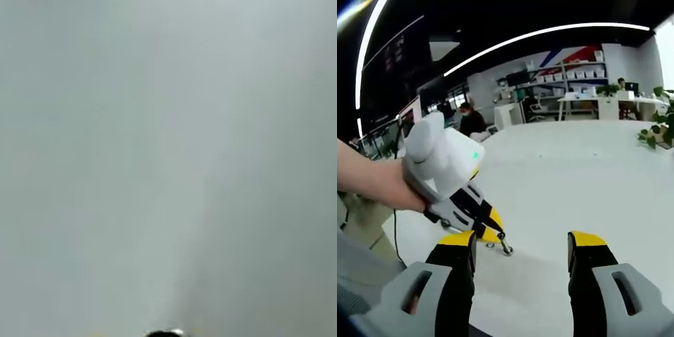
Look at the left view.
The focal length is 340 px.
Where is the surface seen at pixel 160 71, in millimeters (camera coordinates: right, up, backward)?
(-6, 75, -257)

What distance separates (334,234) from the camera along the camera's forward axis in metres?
0.19

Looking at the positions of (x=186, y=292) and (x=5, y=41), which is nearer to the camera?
(x=186, y=292)

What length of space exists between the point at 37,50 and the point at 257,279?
261mm

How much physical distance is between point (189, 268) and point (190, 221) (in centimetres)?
2.8

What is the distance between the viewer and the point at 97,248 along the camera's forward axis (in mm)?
200

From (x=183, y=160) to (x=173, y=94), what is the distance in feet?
0.18

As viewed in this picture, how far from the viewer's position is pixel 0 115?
255 millimetres

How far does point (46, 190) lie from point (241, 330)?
152mm

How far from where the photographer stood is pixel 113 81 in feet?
0.84

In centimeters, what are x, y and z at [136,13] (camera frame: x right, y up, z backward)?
(-2.9, 14.3, -29.3)

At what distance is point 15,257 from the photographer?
0.659 ft

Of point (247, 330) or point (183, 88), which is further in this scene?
point (183, 88)

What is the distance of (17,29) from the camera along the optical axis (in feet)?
1.00

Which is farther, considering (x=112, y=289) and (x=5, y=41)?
(x=5, y=41)

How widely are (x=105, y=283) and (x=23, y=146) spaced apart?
12.1 centimetres

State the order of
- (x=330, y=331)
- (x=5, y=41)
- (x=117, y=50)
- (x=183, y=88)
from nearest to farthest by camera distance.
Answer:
1. (x=330, y=331)
2. (x=183, y=88)
3. (x=117, y=50)
4. (x=5, y=41)

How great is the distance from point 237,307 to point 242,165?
88 millimetres

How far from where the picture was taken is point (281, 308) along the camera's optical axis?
0.17 meters

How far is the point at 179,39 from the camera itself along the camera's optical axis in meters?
0.27

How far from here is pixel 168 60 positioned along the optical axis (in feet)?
0.86

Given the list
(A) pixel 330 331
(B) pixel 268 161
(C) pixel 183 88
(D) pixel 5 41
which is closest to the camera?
(A) pixel 330 331

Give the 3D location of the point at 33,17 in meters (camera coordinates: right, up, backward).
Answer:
(-0.138, 0.160, -0.311)
